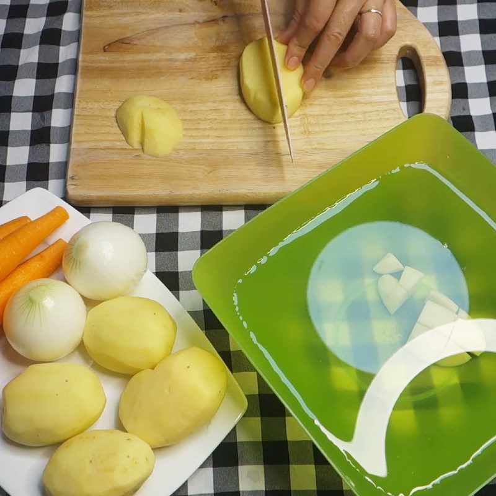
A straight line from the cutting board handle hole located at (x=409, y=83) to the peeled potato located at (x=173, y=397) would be 42 cm long.
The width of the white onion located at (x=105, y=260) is 7 cm.
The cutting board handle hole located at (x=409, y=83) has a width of 3 cm.
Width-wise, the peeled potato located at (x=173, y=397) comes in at 6 cm.
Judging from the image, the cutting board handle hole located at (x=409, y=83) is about 7 cm long.
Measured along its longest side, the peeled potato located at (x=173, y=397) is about 9 cm.
